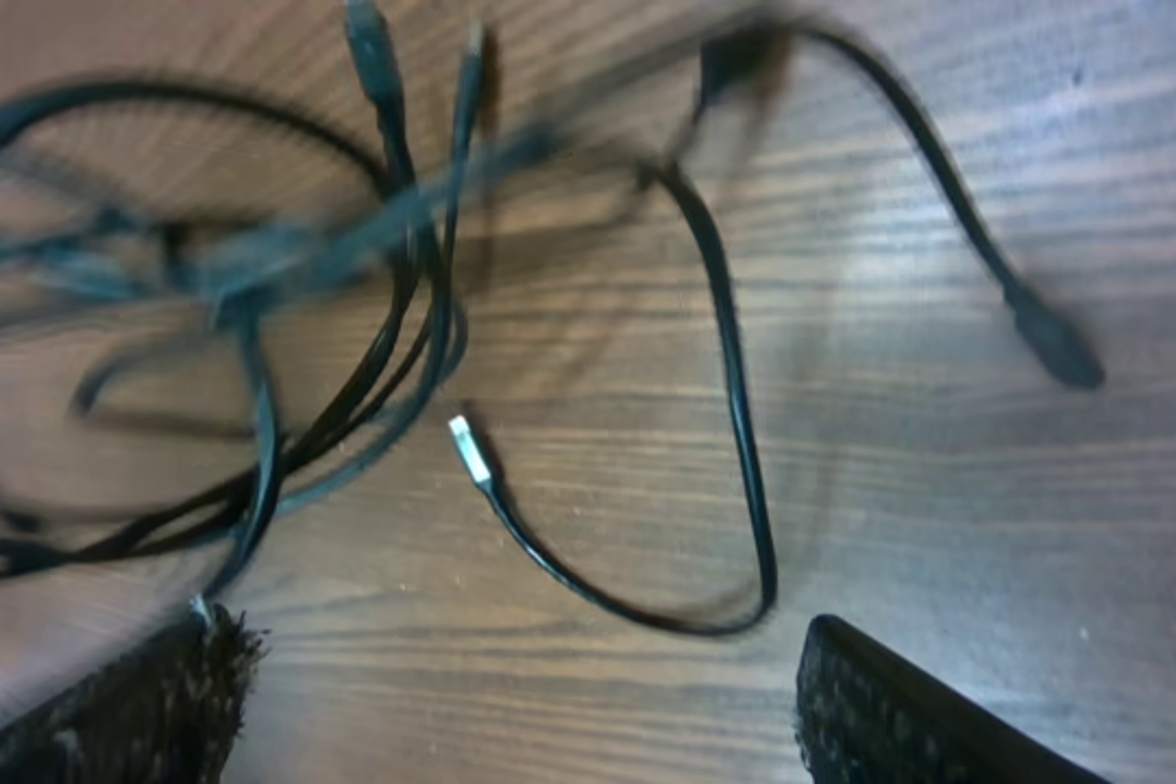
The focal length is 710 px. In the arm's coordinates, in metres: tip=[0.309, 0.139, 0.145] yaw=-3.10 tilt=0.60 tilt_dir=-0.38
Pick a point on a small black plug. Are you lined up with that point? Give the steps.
Small black plug: at (1057, 345)
Going straight down, the gripper lands at: (794, 418)
Gap right in the picture ≈ 0.065 m
Gap up in the picture ≈ 0.029 m
Picture right, in the arm's axes = (cos(yaw), sin(yaw)) = (cos(-3.10), sin(-3.10)) = (-0.999, -0.042)
Picture up, in the arm's axes = (-sin(yaw), cos(yaw)) = (0.042, -0.999)
Move = gap right × picture right + gap up × picture up = 0.065 × (-0.999, -0.042) + 0.029 × (0.042, -0.999) = (-0.064, -0.032) m
Target = tip + move = (0.309, 0.139) + (-0.064, -0.032) = (0.245, 0.107) m
Length of the move = √((-0.064)² + (-0.032)²) = 0.072 m
Lined up (within 0.02 m)? 0.072 ≥ 0.02, so no
